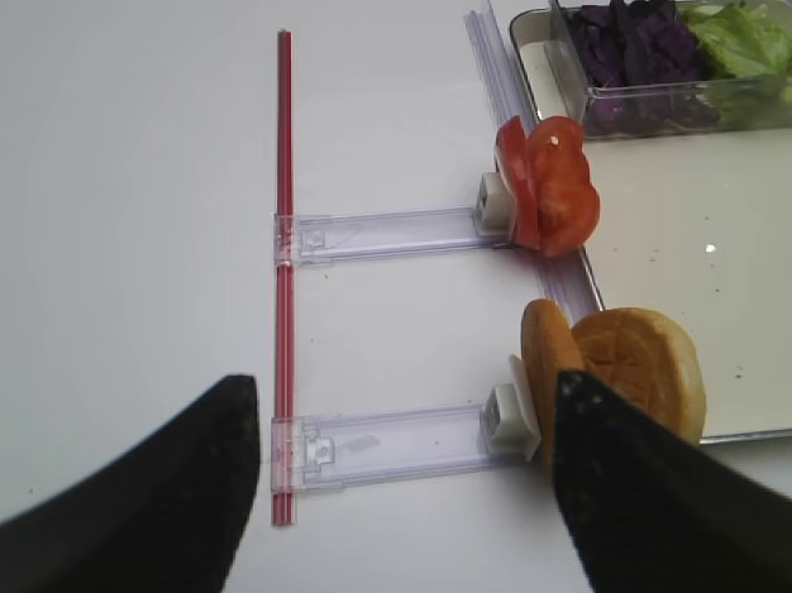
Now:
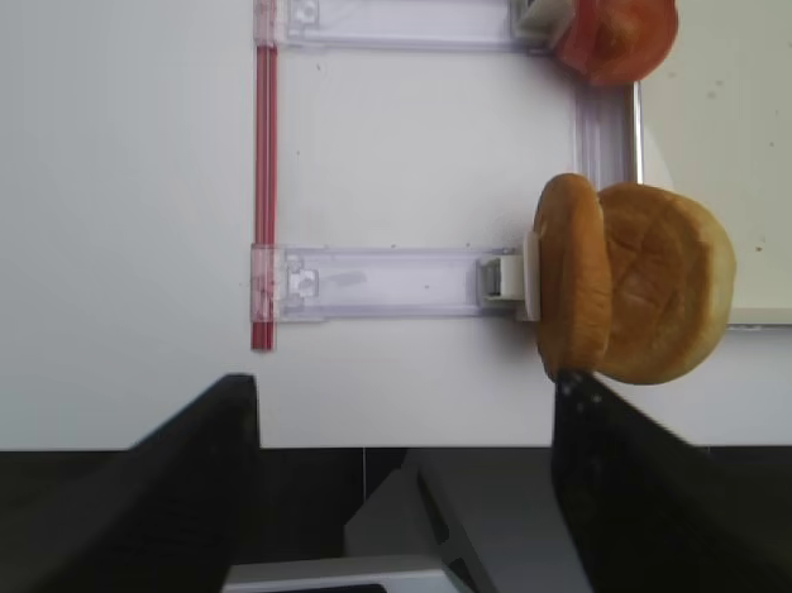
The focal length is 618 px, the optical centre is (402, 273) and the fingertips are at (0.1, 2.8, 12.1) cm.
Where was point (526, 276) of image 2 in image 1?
[520, 400]
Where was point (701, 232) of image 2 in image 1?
[655, 326]
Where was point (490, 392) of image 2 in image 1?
[514, 545]
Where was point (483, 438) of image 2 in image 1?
out of view
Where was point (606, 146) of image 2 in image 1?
[573, 305]
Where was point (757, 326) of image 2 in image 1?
[755, 435]
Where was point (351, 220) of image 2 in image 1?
[360, 390]
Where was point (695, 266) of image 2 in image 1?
[660, 355]
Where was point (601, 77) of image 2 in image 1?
[553, 249]
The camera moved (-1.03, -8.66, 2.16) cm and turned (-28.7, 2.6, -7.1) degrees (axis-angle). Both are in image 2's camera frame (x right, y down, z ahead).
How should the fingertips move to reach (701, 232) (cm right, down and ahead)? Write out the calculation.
Same point in image 1: (655, 326)
Lens distortion: small
Corrected for the turn = (655, 326) rotated by (28.7, -2.6, 7.1) degrees = (651, 36)
Shift in y = 36 - 232 = -196 px
Pixels from centre = 36 - 273 = -237 px
Depth = (focal length * move down - pixels from centre * move ahead) / shift = (618 * (-8.66) - (-237) * 2.16) / (-196) = (-5351.88 - (-511.92)) / (-196) = -4839.96 / (-196) = 24.7 cm
Right of the camera: about 11.8 cm
Down from the camera: about -1.6 cm
From the fingertips = (right, down, depth) - fingertips = (11.8, -1.6, 24.7) - (0.1, 2.8, 12.1) = (11.7, -4.4, 12.6) cm
Would closing now pinch that exact spot? no
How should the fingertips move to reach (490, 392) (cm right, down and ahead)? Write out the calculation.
Same point in image 1: (514, 545)
Lens distortion: small
Corrected for the turn = (514, 545) rotated by (28.7, -2.6, 7.1) degrees = (464, 228)
Shift in y = 228 - 392 = -164 px
Pixels from centre = 228 - 273 = -45 px
Depth = (focal length * move down - pixels from centre * move ahead) / shift = (618 * (-8.66) - (-45) * 2.16) / (-164) = (-5351.88 - (-97.2)) / (-164) = -5254.68 / (-164) = 32.0 cm
Right of the camera = (x - centre x) * depth / focal length = (490 - 402) * 32.0 / 618 = 4.6 cm
Down from the camera = (y - centre y) * depth / focal length = (392 - 273) * 32.0 / 618 = 6.2 cm
From the fingertips = (right, down, depth) - fingertips = (4.6, 6.2, 32.0) - (0.1, 2.8, 12.1) = (4.5, 3.4, 19.9) cm
Would closing now pinch that exact spot? no
